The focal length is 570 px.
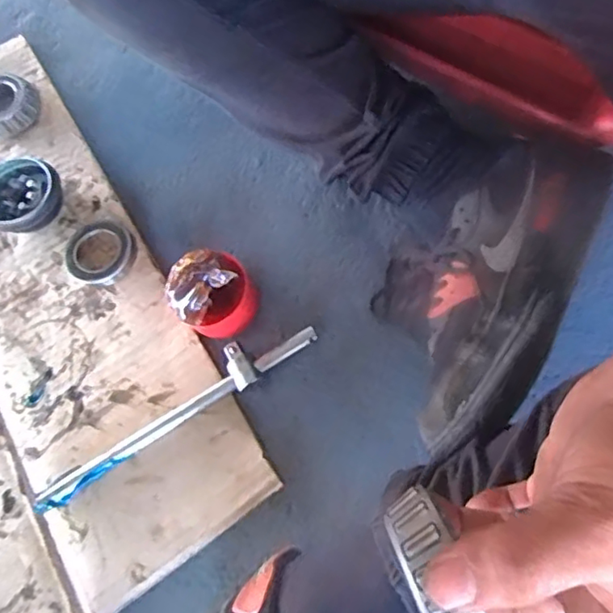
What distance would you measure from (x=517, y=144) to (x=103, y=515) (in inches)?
17.30

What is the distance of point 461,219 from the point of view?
0.426 meters

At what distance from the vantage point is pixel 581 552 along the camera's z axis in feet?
0.586

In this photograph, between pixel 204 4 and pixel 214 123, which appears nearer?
pixel 204 4

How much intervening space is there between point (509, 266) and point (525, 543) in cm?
26.1

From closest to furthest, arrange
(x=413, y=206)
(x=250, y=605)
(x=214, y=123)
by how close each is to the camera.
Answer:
(x=250, y=605) < (x=413, y=206) < (x=214, y=123)

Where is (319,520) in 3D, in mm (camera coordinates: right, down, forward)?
(14, 157, 468)

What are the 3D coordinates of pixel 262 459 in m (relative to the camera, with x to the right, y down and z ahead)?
(-0.031, 0.114, 0.482)

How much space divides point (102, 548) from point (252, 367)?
0.556ft

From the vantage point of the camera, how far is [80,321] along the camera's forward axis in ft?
1.764

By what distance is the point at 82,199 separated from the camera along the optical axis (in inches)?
22.53

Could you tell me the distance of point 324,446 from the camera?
48.5 cm

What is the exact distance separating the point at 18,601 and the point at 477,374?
37.8cm

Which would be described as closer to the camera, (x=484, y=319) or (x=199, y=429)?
(x=484, y=319)

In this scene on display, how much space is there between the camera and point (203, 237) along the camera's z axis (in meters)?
0.543

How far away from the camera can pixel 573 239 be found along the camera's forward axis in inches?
16.03

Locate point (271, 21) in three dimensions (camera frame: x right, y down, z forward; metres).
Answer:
(-0.026, -0.224, 0.419)

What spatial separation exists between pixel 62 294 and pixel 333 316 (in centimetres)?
24.9

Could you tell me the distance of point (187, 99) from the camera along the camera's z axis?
1.941 ft

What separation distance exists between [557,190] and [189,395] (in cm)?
34.3

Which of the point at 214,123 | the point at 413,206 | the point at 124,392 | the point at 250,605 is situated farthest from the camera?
the point at 214,123

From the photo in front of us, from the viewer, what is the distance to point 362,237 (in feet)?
1.723

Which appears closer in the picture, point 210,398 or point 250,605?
point 250,605
